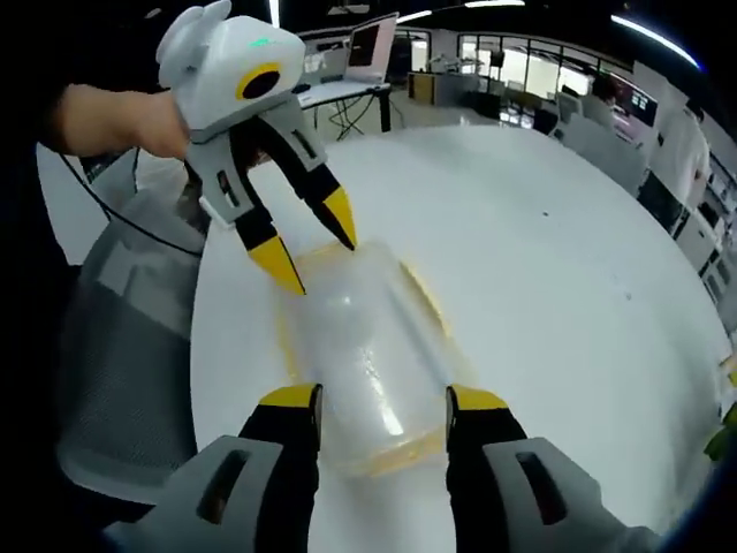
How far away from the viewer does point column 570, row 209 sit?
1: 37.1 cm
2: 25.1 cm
1
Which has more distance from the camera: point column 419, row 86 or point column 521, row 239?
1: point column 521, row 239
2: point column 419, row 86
2
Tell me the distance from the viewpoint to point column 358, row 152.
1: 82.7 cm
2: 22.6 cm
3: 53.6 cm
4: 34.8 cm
3
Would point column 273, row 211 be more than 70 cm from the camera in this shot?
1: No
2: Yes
1
